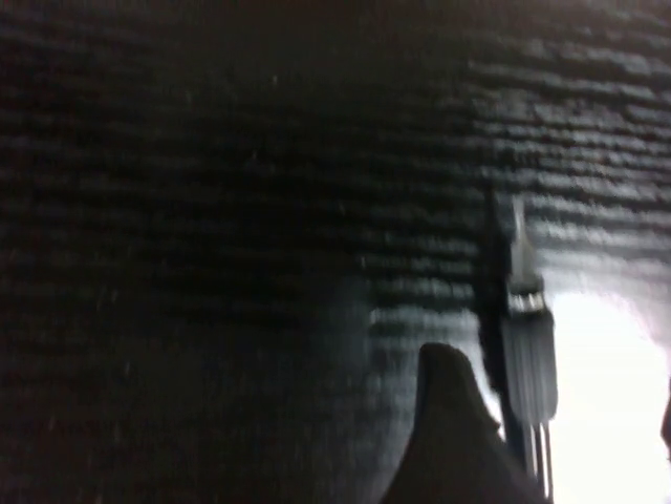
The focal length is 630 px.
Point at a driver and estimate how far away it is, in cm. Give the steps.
Pixel: (527, 337)
Opposite edges: (502, 348), (553, 345)
Size in the image = sqrt((553 - 502)**2 + (348 - 345)**2) = 51 px
True size ~ 1.0 cm
Distance = focal length * true size / size in the image = 630 * 1.0 / 51 = 12.4 cm
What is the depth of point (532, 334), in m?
0.134
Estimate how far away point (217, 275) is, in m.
0.127
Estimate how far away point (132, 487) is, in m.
0.130
